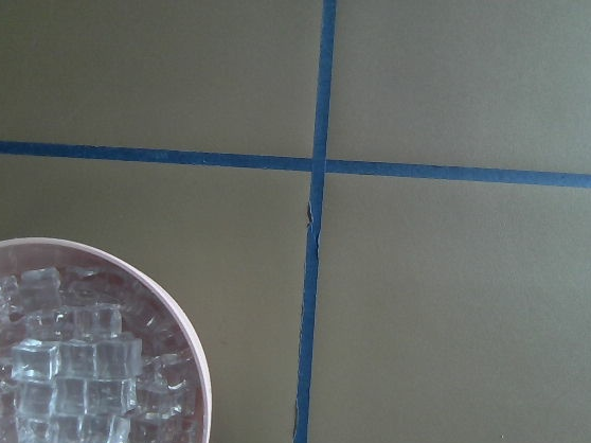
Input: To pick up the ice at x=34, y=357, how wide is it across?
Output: 3.0 cm or so.
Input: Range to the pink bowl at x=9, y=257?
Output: Approximately 29.9 cm.
